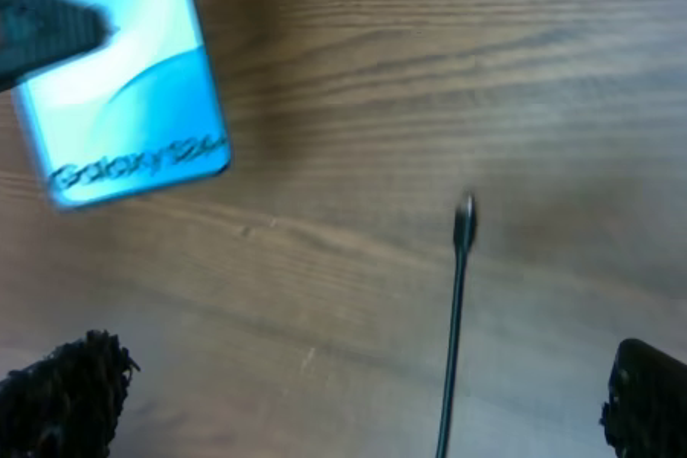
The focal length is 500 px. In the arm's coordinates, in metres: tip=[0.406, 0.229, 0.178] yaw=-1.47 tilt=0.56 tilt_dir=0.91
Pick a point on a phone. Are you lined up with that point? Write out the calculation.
Phone: at (118, 109)
Spot straight below the gripper: (516, 231)
Offset right in the picture: about -0.151 m
Offset up in the picture: about 0.059 m
Picture right, in the arm's axes = (cos(yaw), sin(yaw)) = (cos(-1.47), sin(-1.47)) = (0.101, -0.995)
Picture up, in the arm's axes = (-sin(yaw), cos(yaw)) = (0.995, 0.101)
Move = offset right * picture right + offset up * picture up = -0.151 * (0.101, -0.995) + 0.059 * (0.995, 0.101) = (0.043, 0.156) m
New position = tip + move = (0.406, 0.229) + (0.043, 0.156) = (0.449, 0.385) m
Distance to move = sqrt(0.043^2 + 0.156^2) = 0.162 m
Lined up (within 0.02 m)? 0.162 >= 0.02, so no
